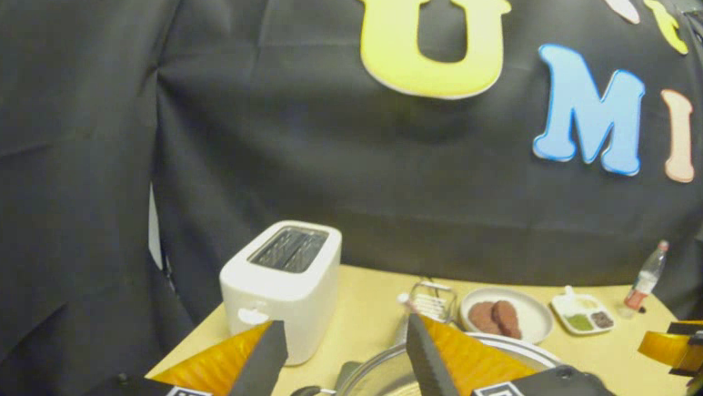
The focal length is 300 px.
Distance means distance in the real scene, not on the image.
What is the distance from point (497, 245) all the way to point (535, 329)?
256 millimetres

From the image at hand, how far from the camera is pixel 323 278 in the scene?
0.391 m

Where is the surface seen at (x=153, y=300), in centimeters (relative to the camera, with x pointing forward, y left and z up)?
(64.7, 56.8, -34.1)

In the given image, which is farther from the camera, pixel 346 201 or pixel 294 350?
pixel 346 201

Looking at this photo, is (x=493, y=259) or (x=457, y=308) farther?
(x=493, y=259)

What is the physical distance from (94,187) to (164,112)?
29.7 centimetres

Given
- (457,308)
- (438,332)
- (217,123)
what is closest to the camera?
(438,332)

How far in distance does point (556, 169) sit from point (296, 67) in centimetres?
66.0

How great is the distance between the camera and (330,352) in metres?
0.428

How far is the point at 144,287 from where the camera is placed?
61.8 centimetres

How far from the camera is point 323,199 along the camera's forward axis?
0.675 meters

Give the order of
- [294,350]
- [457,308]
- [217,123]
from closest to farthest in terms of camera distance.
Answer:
[294,350] < [457,308] < [217,123]

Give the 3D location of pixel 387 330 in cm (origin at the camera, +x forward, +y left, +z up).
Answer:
(49.3, -7.1, -28.4)

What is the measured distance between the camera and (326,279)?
1.375ft

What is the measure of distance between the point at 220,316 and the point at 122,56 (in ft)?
2.315

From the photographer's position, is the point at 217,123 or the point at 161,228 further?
the point at 161,228

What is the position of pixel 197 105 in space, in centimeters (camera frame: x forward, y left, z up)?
(64.0, 39.5, 27.3)

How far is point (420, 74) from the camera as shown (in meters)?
0.556

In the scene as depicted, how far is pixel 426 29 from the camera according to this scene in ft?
1.720

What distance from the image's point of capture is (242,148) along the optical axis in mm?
663

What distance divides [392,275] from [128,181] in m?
0.717

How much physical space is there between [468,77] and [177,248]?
94.9 cm

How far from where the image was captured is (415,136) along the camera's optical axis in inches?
23.59
